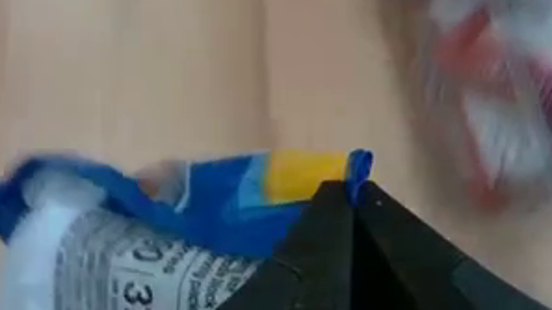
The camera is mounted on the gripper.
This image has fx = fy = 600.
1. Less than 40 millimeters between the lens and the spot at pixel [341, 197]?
no
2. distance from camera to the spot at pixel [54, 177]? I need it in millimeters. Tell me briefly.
About 146 millimeters from the camera.
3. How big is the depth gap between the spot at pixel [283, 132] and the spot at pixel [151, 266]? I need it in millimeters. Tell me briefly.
Something like 181 millimeters.
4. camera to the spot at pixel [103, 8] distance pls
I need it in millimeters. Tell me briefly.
Somewhere near 295 millimeters.
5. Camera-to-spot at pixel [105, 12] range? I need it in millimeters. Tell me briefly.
About 295 millimeters from the camera.
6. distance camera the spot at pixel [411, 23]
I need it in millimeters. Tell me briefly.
Roughly 327 millimeters.
